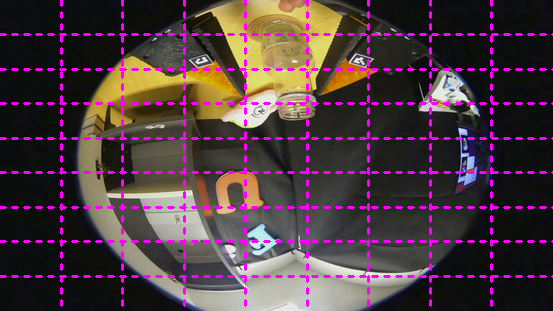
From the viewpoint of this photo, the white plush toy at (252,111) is forty-five centimetres away.
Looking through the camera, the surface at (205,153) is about seventy centimetres away.
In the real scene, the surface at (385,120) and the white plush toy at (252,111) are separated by seventy centimetres, point to point.
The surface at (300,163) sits ninety-one centimetres from the camera.
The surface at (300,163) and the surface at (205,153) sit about sixty centimetres from each other.
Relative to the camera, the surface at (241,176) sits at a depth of eighty-one centimetres.
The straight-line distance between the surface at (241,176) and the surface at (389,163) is eighty-seven centimetres.
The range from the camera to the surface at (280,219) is ninety-four centimetres.
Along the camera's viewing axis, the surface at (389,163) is fifty-seven centimetres out.
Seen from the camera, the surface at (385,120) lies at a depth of fifty-seven centimetres.
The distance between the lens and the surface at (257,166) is eighty-seven centimetres.
